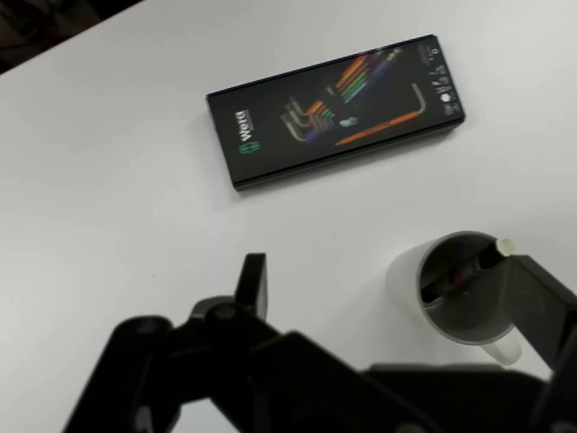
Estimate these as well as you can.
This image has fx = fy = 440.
Query: What's the distance to the cup at pixel (406, 279) from the camera position?
Result: 0.353 m
Query: camera to the pen at pixel (491, 257) distance pls
Result: 0.327 m
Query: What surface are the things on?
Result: A plain white tabletop
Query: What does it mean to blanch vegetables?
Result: Boil briefly, then cool in ice water
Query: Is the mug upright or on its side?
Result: The mug is standing upright.
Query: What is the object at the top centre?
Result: It is a black Wera box with pictures of hex keys on it.
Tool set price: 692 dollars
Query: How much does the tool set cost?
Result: The tool set costs 692 dollars.
